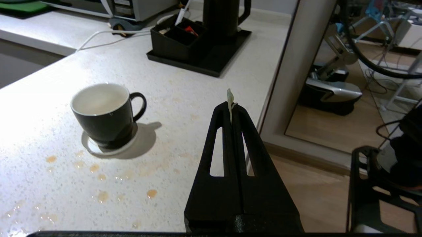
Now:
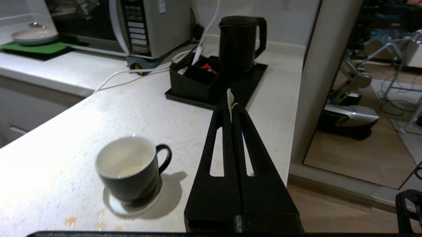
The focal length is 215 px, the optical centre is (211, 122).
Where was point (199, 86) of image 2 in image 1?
[179, 46]
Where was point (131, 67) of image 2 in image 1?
[114, 28]
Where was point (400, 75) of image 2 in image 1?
[388, 54]
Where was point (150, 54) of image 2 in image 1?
[134, 16]
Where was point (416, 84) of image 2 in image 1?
[401, 64]
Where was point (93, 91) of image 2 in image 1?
[74, 49]
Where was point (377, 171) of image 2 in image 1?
[355, 144]
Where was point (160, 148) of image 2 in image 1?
[135, 96]
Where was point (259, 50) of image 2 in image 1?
[243, 16]
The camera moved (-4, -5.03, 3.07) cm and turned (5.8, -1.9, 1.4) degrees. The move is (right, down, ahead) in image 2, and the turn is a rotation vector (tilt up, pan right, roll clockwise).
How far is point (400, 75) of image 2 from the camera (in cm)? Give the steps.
In image 1: (388, 54)
Lens distortion: small
Without the rotation = (388, 54) rotated by (-5.8, 1.9, -1.4) degrees = (394, 71)
Disparity in x = 394 - 400 = -6 px, too small to triangulate
Estimated depth ≈ 274.2 cm
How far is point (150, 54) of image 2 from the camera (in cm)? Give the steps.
In image 1: (134, 16)
Lens distortion: small
Without the rotation = (134, 16) rotated by (-5.8, 1.9, -1.4) degrees = (143, 45)
Disparity in y = 45 - 54 = -9 px, too small to triangulate
Estimated depth ≈ 79.8 cm
